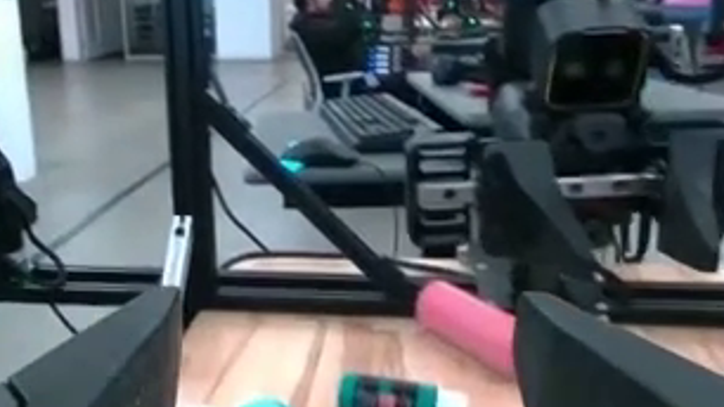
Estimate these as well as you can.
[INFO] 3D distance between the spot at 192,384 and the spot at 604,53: 46.0 centimetres
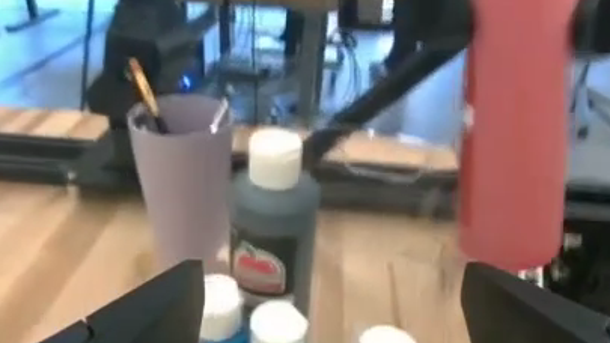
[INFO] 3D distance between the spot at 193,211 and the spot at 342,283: 13.7 centimetres
